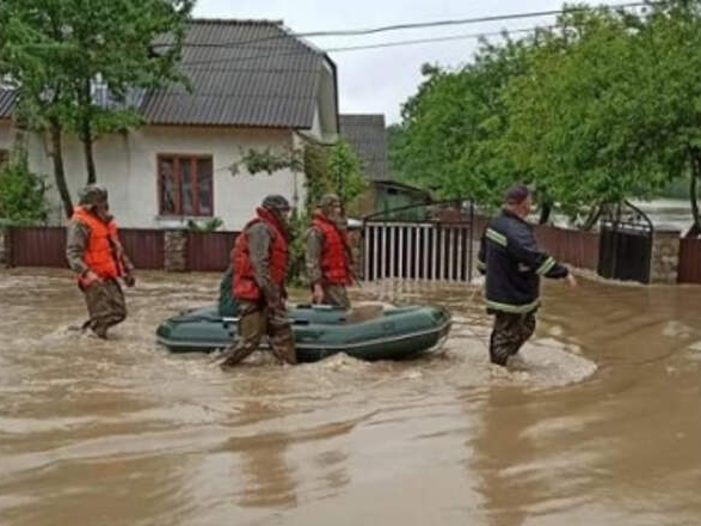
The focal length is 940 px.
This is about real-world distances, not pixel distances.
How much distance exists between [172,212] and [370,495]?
55.4ft

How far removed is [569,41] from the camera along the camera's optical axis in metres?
22.6

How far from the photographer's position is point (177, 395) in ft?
24.0

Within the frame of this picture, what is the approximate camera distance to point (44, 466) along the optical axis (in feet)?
17.7

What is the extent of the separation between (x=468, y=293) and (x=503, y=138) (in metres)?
9.41

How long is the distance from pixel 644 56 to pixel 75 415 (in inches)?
523

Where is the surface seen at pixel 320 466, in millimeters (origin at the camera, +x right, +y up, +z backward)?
(-173, -1177, -5425)

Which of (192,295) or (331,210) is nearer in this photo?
(331,210)

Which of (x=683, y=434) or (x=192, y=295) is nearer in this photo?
(x=683, y=434)

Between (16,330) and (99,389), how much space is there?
3521mm

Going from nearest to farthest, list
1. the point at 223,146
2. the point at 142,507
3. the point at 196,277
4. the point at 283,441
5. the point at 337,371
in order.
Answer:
1. the point at 142,507
2. the point at 283,441
3. the point at 337,371
4. the point at 196,277
5. the point at 223,146

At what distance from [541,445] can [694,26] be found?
12.9 m

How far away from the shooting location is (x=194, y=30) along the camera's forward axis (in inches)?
949

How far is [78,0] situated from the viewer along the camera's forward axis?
17.5m

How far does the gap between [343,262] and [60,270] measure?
31.1 feet

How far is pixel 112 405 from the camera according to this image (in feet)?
22.7

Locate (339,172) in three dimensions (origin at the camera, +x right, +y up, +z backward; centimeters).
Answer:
(-20, 169, -1759)

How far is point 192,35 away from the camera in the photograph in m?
23.8

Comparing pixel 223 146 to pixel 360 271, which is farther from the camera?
pixel 223 146

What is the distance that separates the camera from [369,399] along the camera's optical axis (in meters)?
7.23

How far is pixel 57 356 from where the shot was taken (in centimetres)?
878

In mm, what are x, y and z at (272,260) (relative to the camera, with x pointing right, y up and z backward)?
(-680, 26, -8221)

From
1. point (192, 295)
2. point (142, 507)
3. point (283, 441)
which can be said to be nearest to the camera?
point (142, 507)
